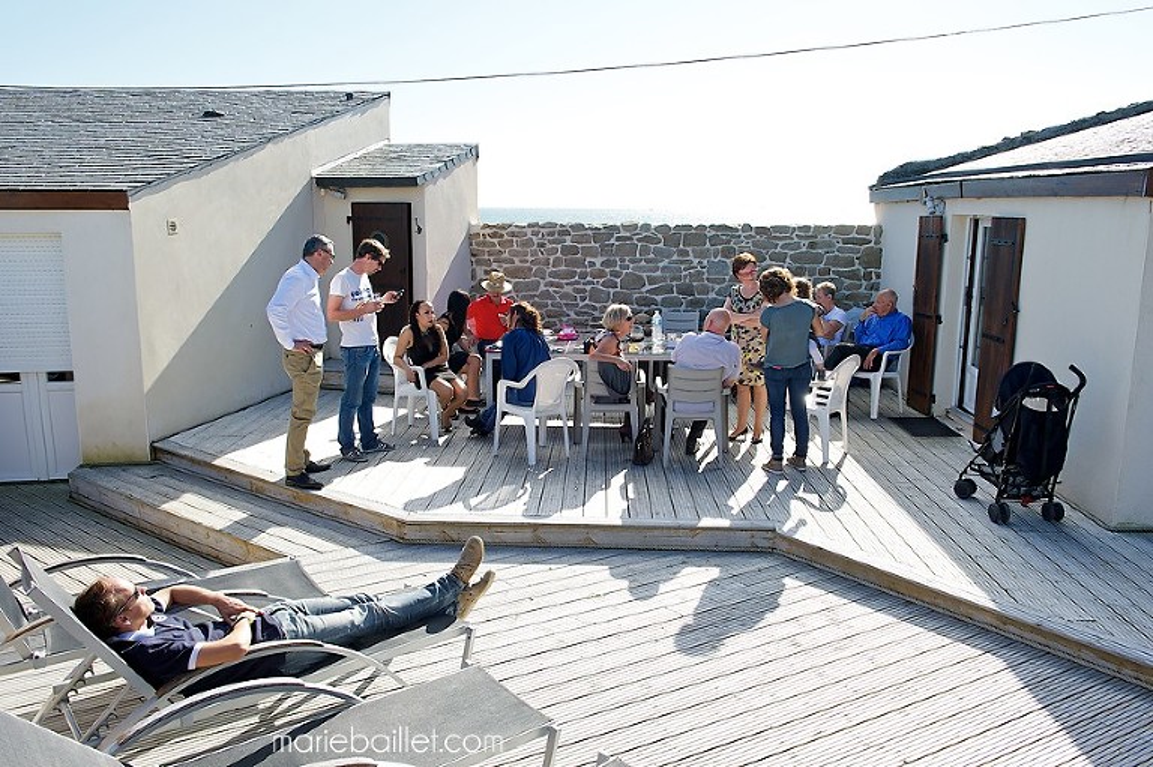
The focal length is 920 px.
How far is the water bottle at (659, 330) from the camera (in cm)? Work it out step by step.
Edge pixels: (656, 310), (659, 347)
Physical size ≈ 31.4 cm
Size in the image = √((659 - 656)² + (347 - 310)²) = 37 px
Depth = focal length × physical size / size in the image = 920 × 31.4 / 37 = 780.8 cm
